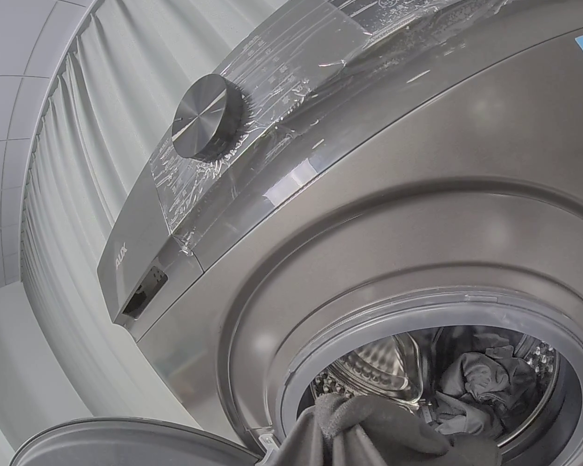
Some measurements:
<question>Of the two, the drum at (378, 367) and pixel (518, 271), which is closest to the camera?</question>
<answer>pixel (518, 271)</answer>
